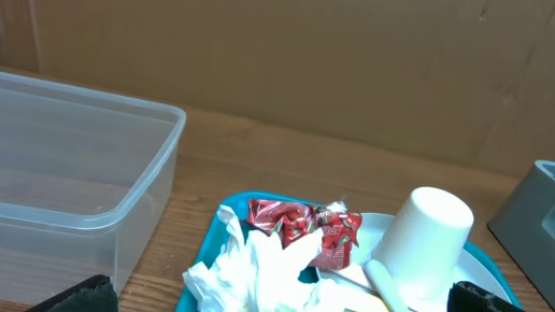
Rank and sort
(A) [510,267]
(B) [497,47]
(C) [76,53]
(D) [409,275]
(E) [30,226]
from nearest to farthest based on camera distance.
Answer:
(E) [30,226], (D) [409,275], (A) [510,267], (B) [497,47], (C) [76,53]

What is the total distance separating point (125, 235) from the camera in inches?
9.24

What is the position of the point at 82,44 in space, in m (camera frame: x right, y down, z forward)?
(-0.319, -0.182, 0.580)

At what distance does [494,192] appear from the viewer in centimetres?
55.3

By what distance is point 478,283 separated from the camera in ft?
1.110

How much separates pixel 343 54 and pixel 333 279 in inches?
14.57

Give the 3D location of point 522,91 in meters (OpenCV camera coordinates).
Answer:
(0.398, -0.104, 0.561)

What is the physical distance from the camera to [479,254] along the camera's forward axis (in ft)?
1.218

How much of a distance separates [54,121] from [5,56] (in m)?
0.360

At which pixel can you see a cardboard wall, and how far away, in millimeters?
(368, 62), 557 millimeters

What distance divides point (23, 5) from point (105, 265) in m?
0.534

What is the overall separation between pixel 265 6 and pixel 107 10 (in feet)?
0.810

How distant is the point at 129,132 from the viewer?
14.24 inches

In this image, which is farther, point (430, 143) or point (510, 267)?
point (430, 143)

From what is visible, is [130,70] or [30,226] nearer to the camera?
[30,226]

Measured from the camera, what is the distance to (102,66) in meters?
0.594

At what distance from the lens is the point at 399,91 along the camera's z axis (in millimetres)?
575

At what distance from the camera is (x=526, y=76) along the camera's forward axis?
1.802ft
